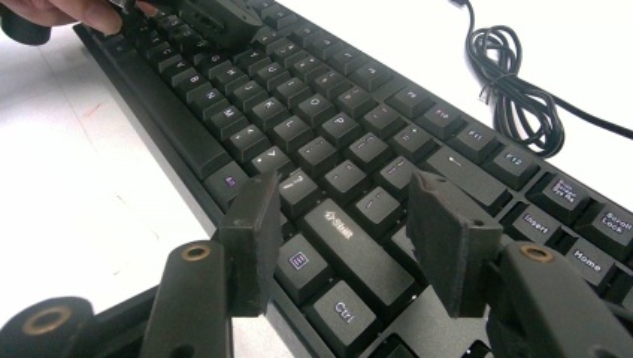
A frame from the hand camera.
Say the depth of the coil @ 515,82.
18.3 cm.
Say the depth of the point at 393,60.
22.3 cm.
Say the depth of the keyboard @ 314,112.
16.1 cm.
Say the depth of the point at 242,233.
6.9 cm.
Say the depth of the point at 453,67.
21.6 cm.
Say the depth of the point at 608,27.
24.1 cm.
